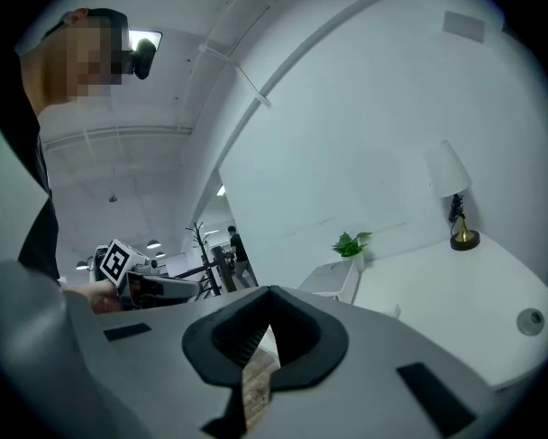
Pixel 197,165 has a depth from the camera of 81.0 inches.
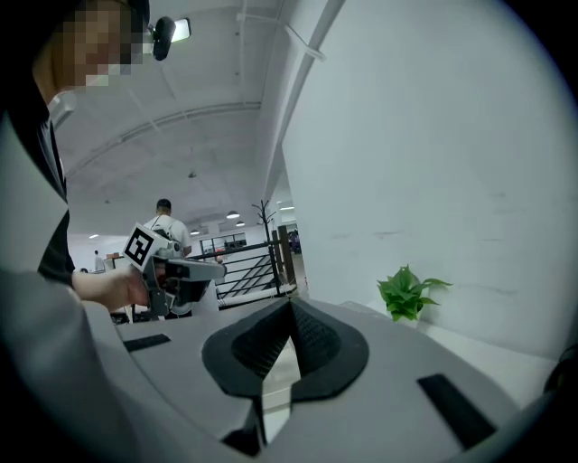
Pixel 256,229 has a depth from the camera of 215.2 inches.
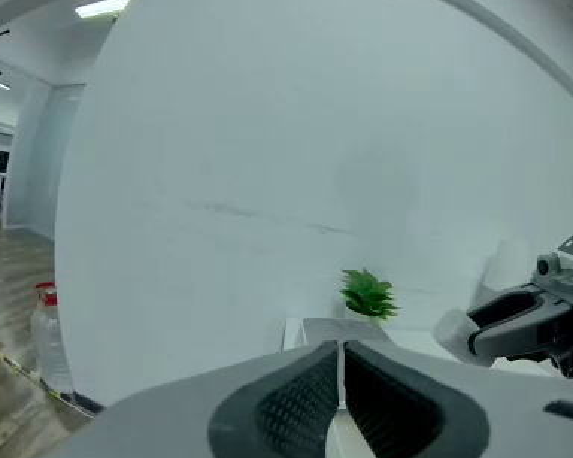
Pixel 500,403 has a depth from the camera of 1.3 inches.
